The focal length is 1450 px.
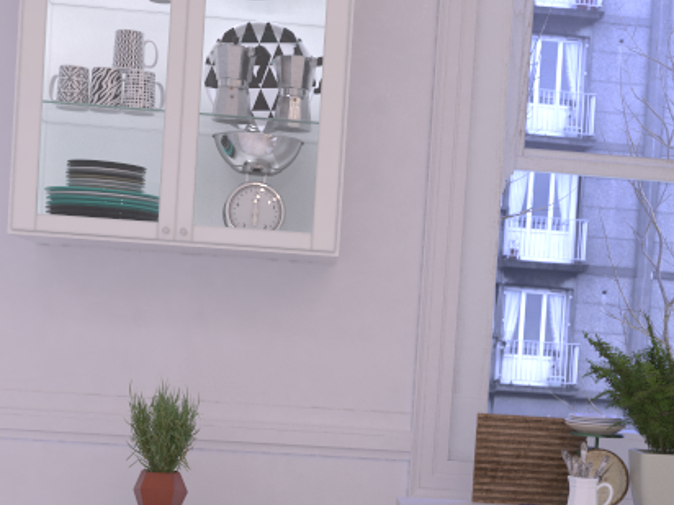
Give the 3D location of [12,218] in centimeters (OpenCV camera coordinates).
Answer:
(-80, -8, 369)

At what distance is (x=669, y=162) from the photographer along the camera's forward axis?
14.0 ft

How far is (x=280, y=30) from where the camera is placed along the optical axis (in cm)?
373

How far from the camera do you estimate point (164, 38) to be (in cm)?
372

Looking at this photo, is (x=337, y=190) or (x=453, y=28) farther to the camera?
(x=453, y=28)

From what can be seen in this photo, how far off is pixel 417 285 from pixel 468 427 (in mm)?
433

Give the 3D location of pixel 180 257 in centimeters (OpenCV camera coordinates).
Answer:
(-43, 2, 409)

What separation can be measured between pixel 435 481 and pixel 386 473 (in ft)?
0.46

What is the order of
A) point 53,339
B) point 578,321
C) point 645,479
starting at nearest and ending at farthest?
point 645,479, point 53,339, point 578,321

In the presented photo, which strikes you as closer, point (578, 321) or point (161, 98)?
point (161, 98)

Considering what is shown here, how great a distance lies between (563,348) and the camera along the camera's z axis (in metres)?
7.45

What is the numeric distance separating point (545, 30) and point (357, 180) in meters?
0.74

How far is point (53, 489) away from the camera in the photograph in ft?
13.3

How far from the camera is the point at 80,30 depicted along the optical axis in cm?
372

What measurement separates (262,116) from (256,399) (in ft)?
2.73

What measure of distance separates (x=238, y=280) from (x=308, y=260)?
0.21 m

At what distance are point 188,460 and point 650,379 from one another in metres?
1.34

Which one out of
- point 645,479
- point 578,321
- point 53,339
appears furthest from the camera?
point 578,321

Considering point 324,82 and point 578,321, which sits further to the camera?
point 578,321

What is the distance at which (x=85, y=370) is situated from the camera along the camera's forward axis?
4.07 metres

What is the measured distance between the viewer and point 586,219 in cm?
749

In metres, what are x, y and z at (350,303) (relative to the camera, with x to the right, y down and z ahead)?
(0.04, 0.14, 4.09)

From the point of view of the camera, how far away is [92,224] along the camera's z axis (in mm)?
3692
